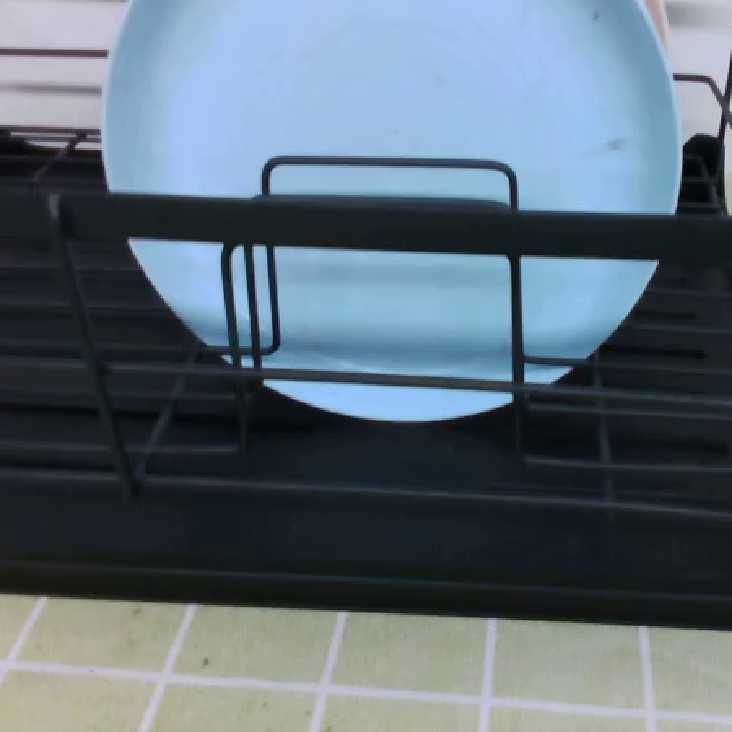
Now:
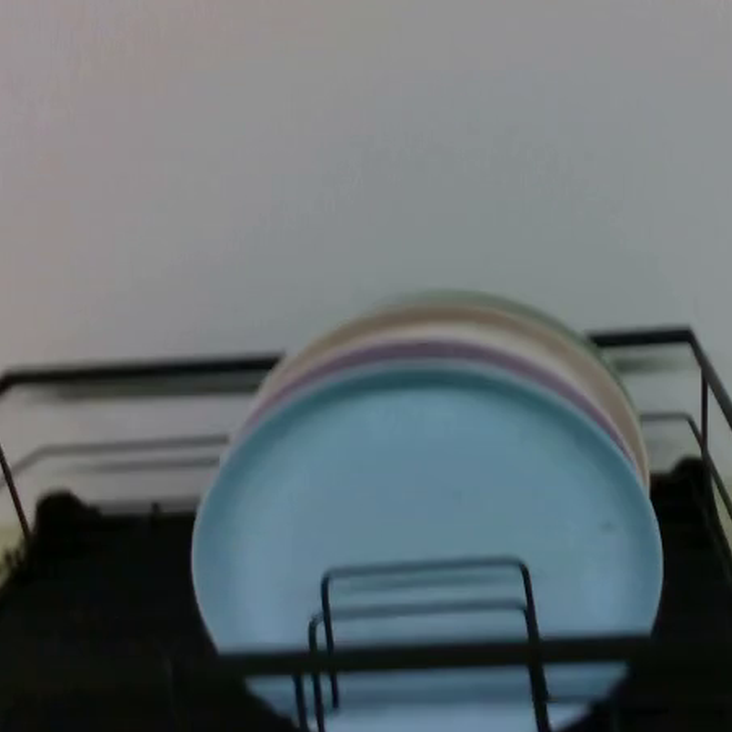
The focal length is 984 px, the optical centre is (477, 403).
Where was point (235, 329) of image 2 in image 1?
out of view
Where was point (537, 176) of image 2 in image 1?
out of view
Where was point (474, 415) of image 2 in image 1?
out of view
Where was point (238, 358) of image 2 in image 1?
out of view
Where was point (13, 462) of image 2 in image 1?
out of view
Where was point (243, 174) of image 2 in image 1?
out of view
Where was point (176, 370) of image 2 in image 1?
out of view
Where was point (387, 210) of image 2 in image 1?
out of view
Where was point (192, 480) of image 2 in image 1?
hidden
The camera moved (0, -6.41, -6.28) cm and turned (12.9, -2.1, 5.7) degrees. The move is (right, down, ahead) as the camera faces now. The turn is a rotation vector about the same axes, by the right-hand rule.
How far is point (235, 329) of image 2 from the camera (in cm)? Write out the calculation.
Match in image 1: out of view, so can't triangulate
Depth by eye ≈ 56.9 cm
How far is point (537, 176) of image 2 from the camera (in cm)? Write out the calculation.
Match in image 1: out of view, so can't triangulate
Depth by eye ≈ 51.6 cm
